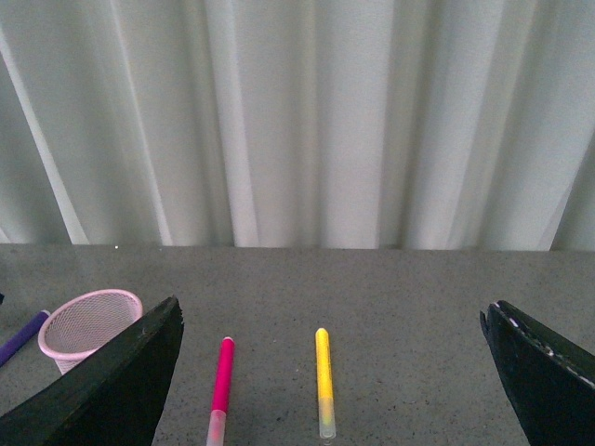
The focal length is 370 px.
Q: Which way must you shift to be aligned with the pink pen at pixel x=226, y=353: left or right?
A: left
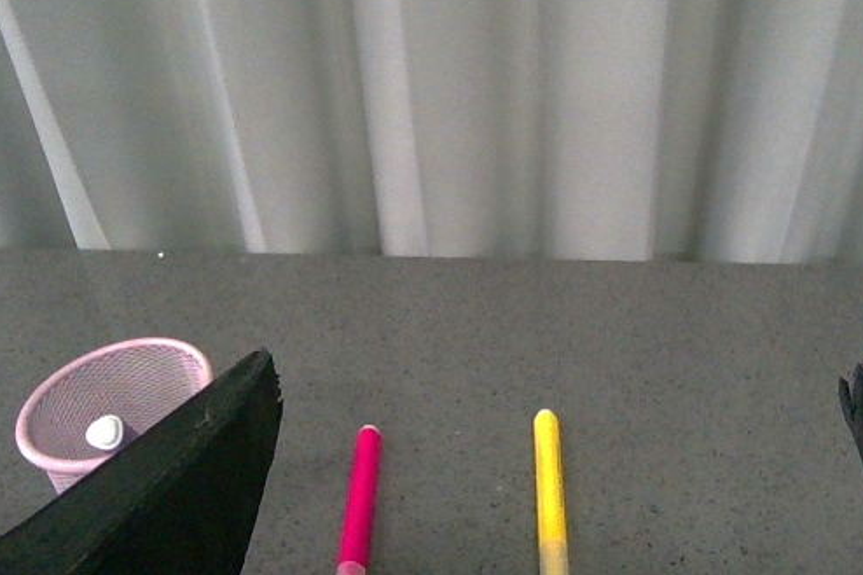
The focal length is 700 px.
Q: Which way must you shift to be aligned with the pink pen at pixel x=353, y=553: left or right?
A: left
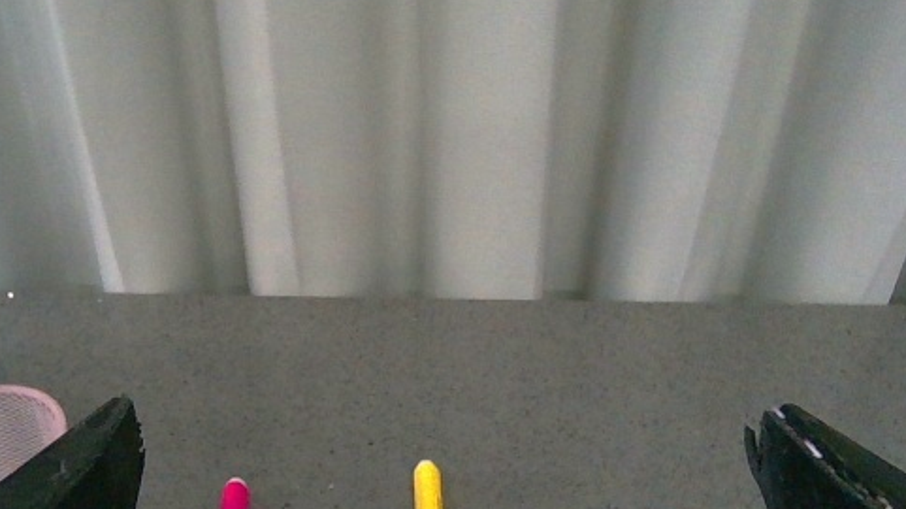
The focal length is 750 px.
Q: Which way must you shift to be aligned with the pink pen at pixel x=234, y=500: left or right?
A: left
